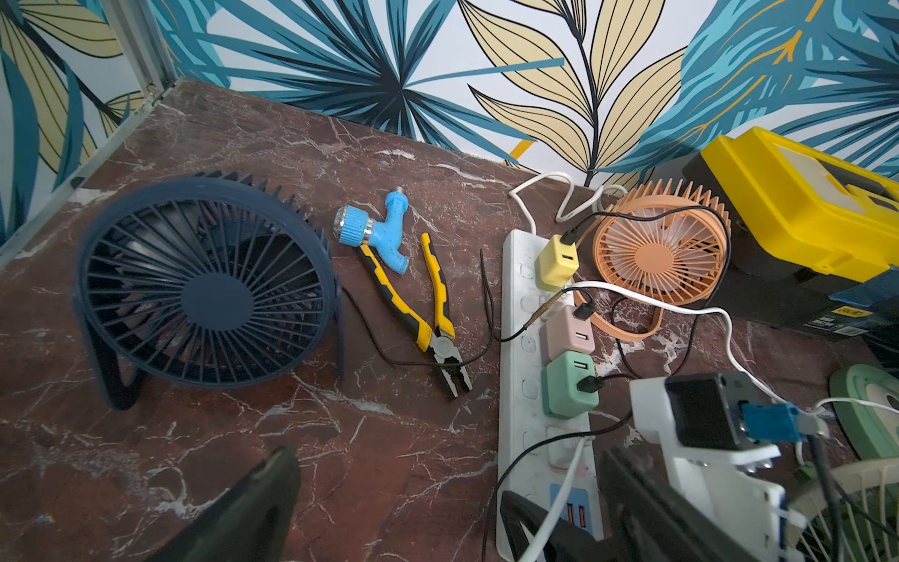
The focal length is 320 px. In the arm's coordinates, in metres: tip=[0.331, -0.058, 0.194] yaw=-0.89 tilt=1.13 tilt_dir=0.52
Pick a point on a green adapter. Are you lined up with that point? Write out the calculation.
Green adapter: at (566, 403)
Spot straight below the gripper: (371, 499)
Gap right in the image ≈ 0.136 m
Gap up in the image ≈ 0.058 m
Image right, in the arm's axes = (cos(yaw), sin(yaw)) = (cos(-0.89), sin(-0.89)) = (0.629, -0.777)
Image up, in the arm's axes = (-sin(yaw), cos(yaw)) = (0.777, 0.629)
Move = gap right × image right + gap up × image up = 0.136 × (0.629, -0.777) + 0.058 × (0.777, 0.629) = (0.131, -0.069) m
Target = tip + move = (0.331, -0.058) + (0.131, -0.069) = (0.462, -0.127) m
Distance to move = √(0.131² + (-0.069)²) = 0.148 m
Lined up (within 0.02 m)? 0.148 ≥ 0.02, so no
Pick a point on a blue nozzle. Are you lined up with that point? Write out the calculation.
Blue nozzle: at (357, 231)
Spot straight below the gripper: (371, 499)
Gap right in the image ≈ -0.048 m
Gap up in the image ≈ 0.213 m
Image right, in the arm's axes = (cos(yaw), sin(yaw)) = (cos(-0.89), sin(-0.89)) = (0.629, -0.777)
Image up, in the arm's axes = (-sin(yaw), cos(yaw)) = (0.777, 0.629)
Move = gap right × image right + gap up × image up = -0.048 × (0.629, -0.777) + 0.213 × (0.777, 0.629) = (0.135, 0.171) m
Target = tip + move = (0.331, -0.058) + (0.135, 0.171) = (0.466, 0.113) m
Distance to move = √(0.135² + 0.171²) = 0.218 m
Lined up (within 0.02 m)? 0.218 ≥ 0.02, so no
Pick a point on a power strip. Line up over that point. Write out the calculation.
Power strip: at (526, 426)
Spot straight below the gripper: (371, 499)
Gap right in the image ≈ 0.118 m
Gap up in the image ≈ 0.049 m
Image right, in the arm's axes = (cos(yaw), sin(yaw)) = (cos(-0.89), sin(-0.89)) = (0.629, -0.777)
Image up, in the arm's axes = (-sin(yaw), cos(yaw)) = (0.777, 0.629)
Move = gap right × image right + gap up × image up = 0.118 × (0.629, -0.777) + 0.049 × (0.777, 0.629) = (0.112, -0.061) m
Target = tip + move = (0.331, -0.058) + (0.112, -0.061) = (0.443, -0.119) m
Distance to move = √(0.112² + (-0.061)²) = 0.128 m
Lined up to begin with (within 0.02 m)? 0.128 ≥ 0.02, so no
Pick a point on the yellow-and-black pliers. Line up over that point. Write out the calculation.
Yellow-and-black pliers: at (435, 340)
Spot straight below the gripper: (371, 499)
Gap right in the image ≈ 0.041 m
Gap up in the image ≈ 0.119 m
Image right, in the arm's axes = (cos(yaw), sin(yaw)) = (cos(-0.89), sin(-0.89)) = (0.629, -0.777)
Image up, in the arm's axes = (-sin(yaw), cos(yaw)) = (0.777, 0.629)
Move = gap right × image right + gap up × image up = 0.041 × (0.629, -0.777) + 0.119 × (0.777, 0.629) = (0.118, 0.043) m
Target = tip + move = (0.331, -0.058) + (0.118, 0.043) = (0.449, -0.015) m
Distance to move = √(0.118² + 0.043²) = 0.126 m
Lined up to begin with (within 0.02 m)? 0.126 ≥ 0.02, so no
